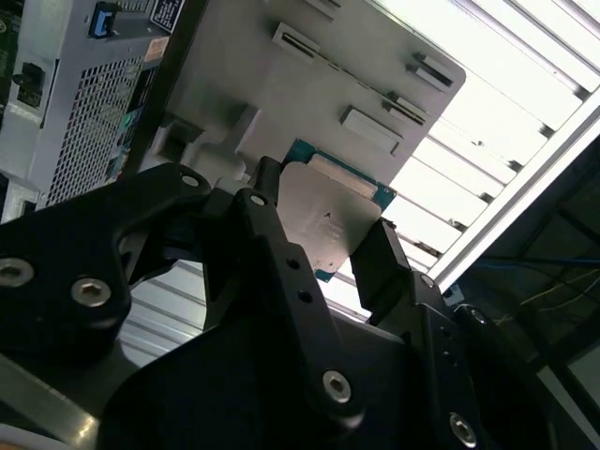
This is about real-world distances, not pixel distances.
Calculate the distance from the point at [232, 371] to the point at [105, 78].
8.6 inches

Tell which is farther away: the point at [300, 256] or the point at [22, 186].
The point at [22, 186]

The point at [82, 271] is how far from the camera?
2.5 inches

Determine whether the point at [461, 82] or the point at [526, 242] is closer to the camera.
The point at [461, 82]

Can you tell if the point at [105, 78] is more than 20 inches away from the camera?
Nope

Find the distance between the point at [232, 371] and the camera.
2.6 inches

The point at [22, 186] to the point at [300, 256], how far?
7.8 inches

